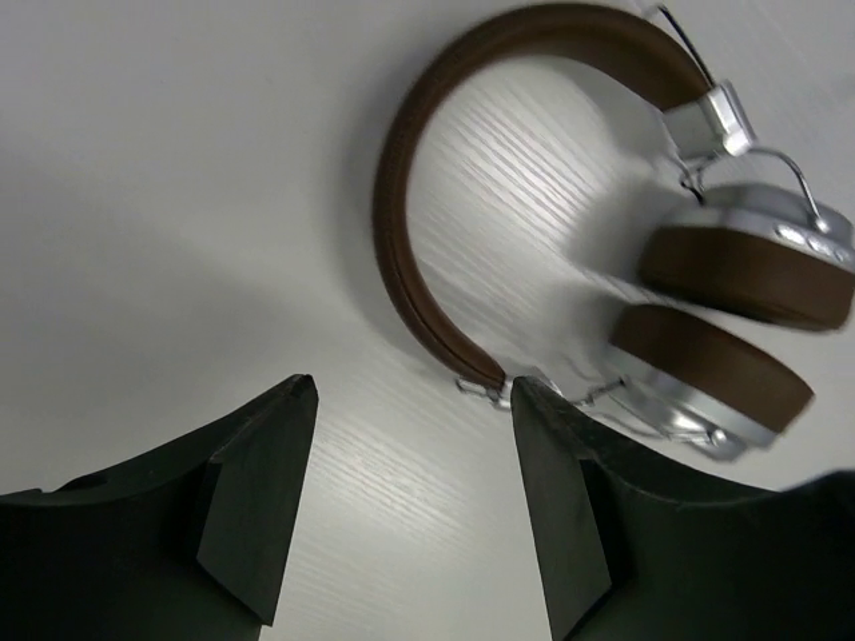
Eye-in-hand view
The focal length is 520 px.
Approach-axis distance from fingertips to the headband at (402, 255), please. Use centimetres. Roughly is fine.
6 centimetres
